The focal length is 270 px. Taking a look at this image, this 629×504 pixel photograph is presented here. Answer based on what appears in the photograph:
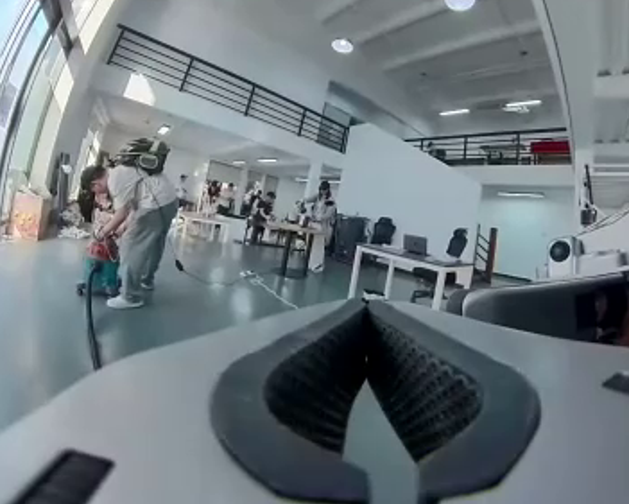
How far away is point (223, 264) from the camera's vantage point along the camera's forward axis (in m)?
4.295

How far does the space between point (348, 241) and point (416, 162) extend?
2.381m

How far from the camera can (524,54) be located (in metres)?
4.525

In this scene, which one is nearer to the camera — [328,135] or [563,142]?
[563,142]

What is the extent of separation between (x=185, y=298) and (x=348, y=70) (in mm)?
7390

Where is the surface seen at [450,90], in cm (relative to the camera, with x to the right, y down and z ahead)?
(455.9, -528.4, 722.5)

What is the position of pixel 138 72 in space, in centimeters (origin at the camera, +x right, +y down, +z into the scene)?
(-356.6, -313.1, 412.2)

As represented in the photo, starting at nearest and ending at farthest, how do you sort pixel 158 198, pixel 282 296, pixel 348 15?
1. pixel 158 198
2. pixel 282 296
3. pixel 348 15

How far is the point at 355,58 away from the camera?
6.704m

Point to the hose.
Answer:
[90,329]

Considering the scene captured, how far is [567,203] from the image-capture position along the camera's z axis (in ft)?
15.730

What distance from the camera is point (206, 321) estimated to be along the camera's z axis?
91.34 inches

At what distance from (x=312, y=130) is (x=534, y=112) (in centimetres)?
761.5

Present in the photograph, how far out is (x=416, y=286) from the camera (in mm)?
4804

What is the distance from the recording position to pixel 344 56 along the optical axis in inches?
257.03

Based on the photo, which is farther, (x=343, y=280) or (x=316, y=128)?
(x=316, y=128)

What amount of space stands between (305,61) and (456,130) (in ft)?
20.805

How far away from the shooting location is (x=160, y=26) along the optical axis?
400.9cm
